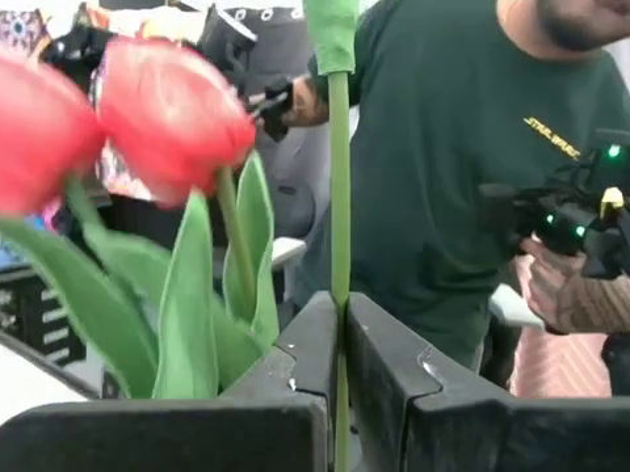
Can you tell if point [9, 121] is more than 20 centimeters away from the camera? Nope
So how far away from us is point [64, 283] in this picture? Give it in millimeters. 114 millimeters
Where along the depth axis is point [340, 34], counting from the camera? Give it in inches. 3.8 inches
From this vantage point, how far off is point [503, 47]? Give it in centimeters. 53.3 centimeters
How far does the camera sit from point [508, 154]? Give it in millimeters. 541 millimeters
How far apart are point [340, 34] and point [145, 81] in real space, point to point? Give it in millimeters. 51 millimeters
